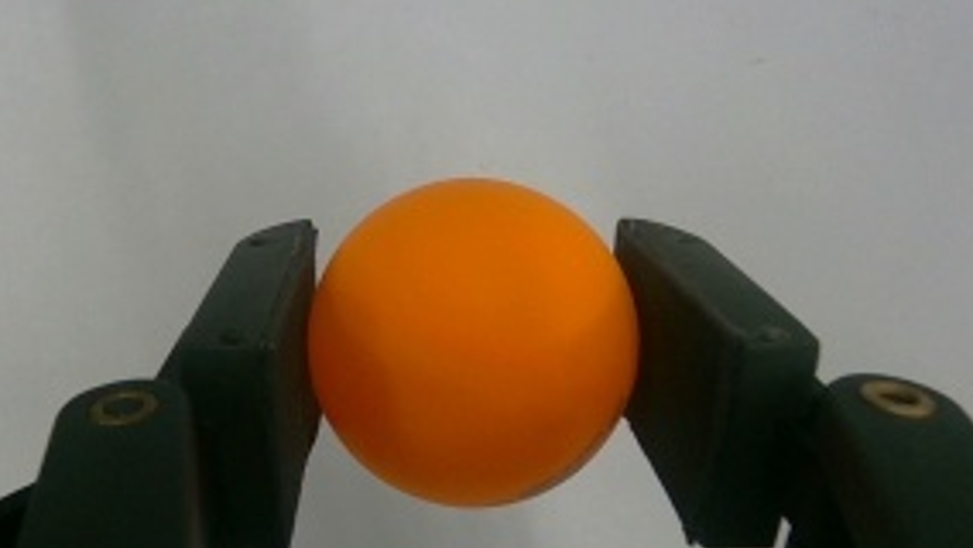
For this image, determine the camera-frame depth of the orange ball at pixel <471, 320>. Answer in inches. 3.4 inches.
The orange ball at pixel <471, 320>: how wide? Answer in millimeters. That'd be about 41 millimeters.
